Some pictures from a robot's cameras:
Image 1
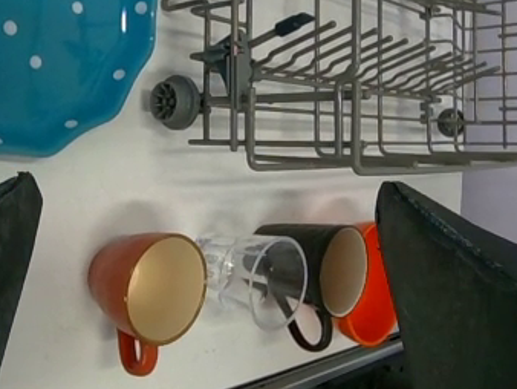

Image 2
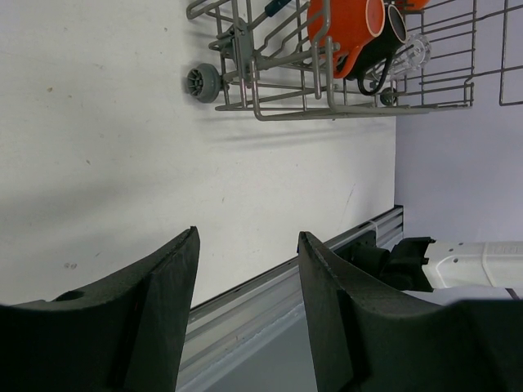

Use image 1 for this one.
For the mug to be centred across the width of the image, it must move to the right.
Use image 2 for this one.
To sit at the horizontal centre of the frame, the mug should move left.
